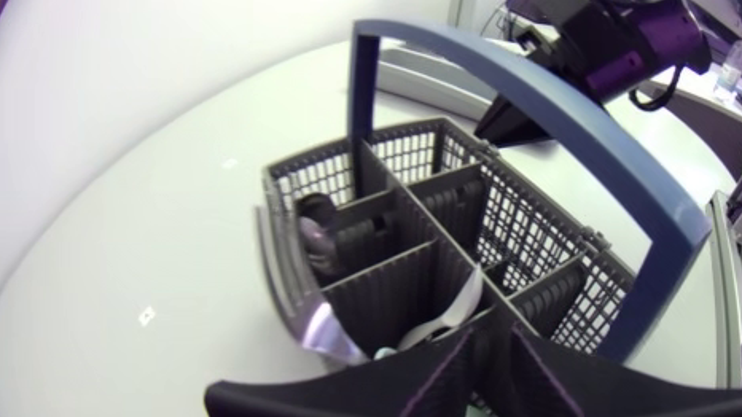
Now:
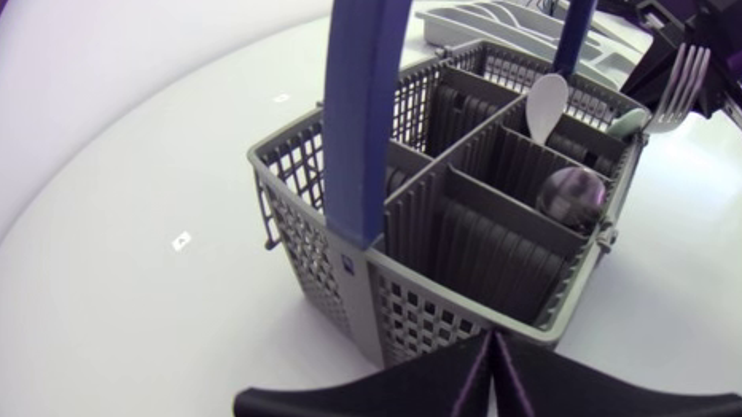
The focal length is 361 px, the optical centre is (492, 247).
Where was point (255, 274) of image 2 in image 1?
[209, 348]
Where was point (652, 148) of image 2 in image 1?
hidden
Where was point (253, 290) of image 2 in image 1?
[209, 363]
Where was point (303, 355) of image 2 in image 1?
out of view
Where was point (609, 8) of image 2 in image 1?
hidden
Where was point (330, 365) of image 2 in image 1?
out of view
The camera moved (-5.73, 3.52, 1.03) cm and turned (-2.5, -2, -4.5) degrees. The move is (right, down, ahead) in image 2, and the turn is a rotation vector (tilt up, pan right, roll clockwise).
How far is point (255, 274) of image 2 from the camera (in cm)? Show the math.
In image 1: (209, 348)
Lens distortion: too large to triangulate
Estimated depth ~ 21.9 cm
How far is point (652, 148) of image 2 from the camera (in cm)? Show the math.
In image 1: hidden, so can't triangulate
Estimated depth ~ 45.3 cm
